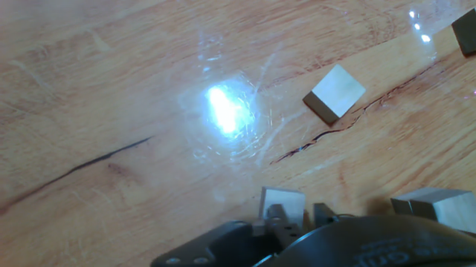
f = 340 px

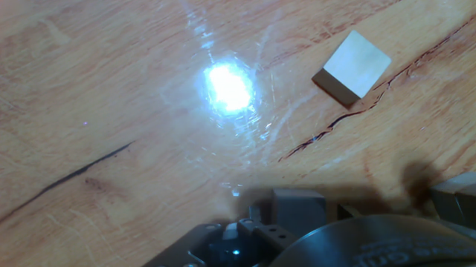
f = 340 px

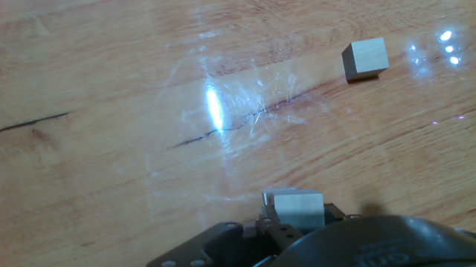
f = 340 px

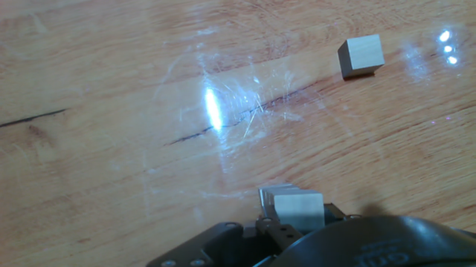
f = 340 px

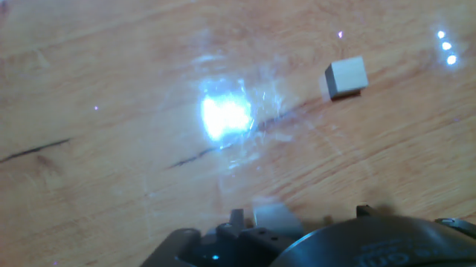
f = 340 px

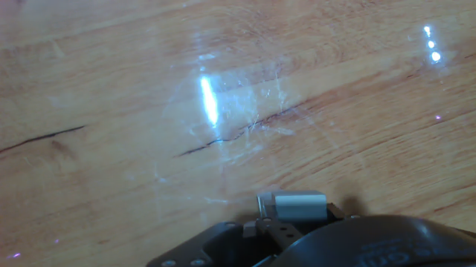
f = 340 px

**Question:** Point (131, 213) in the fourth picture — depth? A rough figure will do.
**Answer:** approximately 32 centimetres

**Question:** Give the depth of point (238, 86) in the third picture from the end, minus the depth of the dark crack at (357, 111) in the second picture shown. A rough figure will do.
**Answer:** 11 centimetres

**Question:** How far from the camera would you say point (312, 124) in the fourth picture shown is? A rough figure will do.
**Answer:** approximately 33 centimetres

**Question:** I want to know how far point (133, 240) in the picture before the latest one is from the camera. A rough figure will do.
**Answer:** approximately 34 centimetres

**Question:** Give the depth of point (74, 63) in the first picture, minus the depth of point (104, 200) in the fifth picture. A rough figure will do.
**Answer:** -7 centimetres

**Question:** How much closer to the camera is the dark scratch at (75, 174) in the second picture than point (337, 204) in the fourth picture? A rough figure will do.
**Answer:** 10 centimetres

